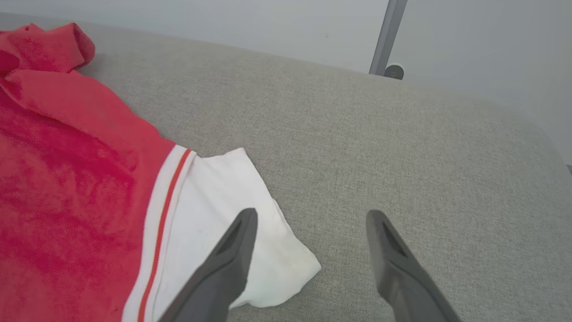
Input: Depth to the spot at pixel <505, 243>, please. [meters]
Output: 0.213 meters.
Input: If you measured straight from the spot at pixel <198, 288> to the spot at pixel <186, 4> with a ruler, what would you get in meters?
Output: Straight line: 0.658 meters.
Input: How far off is the spot at pixel <563, 296> from whoever took this picture in meters?
Output: It's 0.186 meters away.
Input: Which object has the greater depth, the spot at pixel <436, 162> or the spot at pixel <186, 4>?
Output: Probably the spot at pixel <186, 4>.
Input: I'm wondering how far the spot at pixel <459, 301> is from the spot at pixel <435, 40>. [meters]
Output: I get 0.565 meters.
Input: In this picture, how far from the camera is the spot at pixel <435, 40> in meters?
Output: I'd estimate 0.579 meters.
Input: how far is the spot at pixel <563, 296> from the spot at pixel <436, 162> in real life
[meters]
Output: approx 0.151 meters
Input: Say which is nearer to the lens: the spot at pixel <198, 288> or the spot at pixel <459, 301>.
Output: The spot at pixel <198, 288> sits closer.
